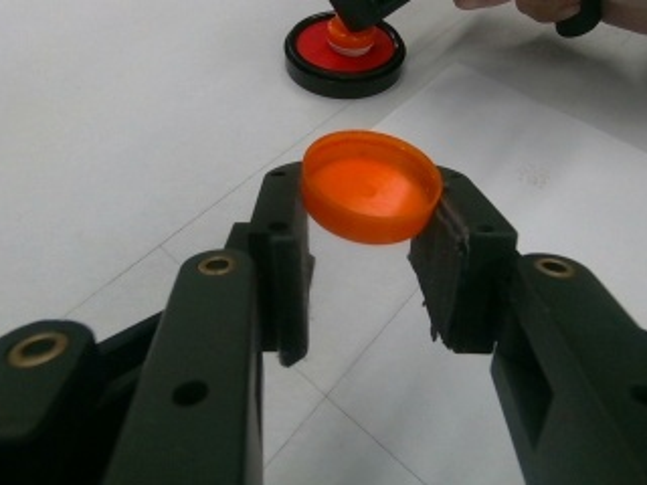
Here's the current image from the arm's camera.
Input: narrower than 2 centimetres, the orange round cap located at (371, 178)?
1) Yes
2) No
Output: 2)
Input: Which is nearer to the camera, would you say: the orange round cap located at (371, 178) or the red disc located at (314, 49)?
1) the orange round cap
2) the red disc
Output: 1)
